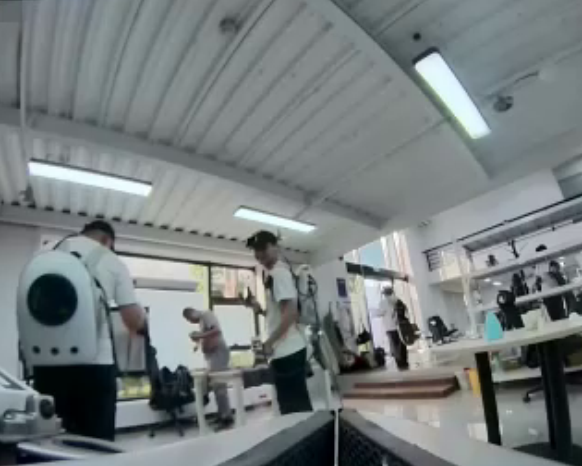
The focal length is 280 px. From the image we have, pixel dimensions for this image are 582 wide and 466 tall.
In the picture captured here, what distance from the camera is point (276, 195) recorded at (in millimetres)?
3493

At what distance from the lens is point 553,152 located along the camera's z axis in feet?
8.809

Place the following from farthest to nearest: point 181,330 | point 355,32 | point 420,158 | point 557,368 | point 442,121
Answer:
point 181,330, point 420,158, point 442,121, point 355,32, point 557,368

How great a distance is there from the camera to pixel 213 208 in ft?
13.323

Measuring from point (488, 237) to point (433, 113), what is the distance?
1.733m

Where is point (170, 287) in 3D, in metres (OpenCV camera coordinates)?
(-2.028, 0.866, 4.523)

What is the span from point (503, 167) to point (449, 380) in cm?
307.0

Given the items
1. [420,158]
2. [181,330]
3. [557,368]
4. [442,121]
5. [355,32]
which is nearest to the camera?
[557,368]

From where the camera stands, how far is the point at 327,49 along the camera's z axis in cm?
197.0

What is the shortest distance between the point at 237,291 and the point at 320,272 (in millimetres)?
1897

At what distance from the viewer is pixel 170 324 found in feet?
14.109

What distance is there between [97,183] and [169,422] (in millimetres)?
3069

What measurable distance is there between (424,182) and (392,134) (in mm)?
1241

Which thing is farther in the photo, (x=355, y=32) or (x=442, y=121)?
(x=442, y=121)

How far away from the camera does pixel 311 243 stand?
570.3 cm

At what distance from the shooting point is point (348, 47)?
1949 millimetres

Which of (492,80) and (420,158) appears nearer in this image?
(492,80)

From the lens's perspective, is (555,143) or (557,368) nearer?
(557,368)

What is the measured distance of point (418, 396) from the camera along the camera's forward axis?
300.8 centimetres

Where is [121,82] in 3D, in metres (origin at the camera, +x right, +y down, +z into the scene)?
(-1.381, -1.238, 2.055)

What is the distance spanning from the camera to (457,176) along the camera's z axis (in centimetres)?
359.7

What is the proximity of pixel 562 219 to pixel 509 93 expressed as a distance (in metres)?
1.674

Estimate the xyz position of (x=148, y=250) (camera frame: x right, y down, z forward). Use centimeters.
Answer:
(-235.8, 24.1, 447.5)
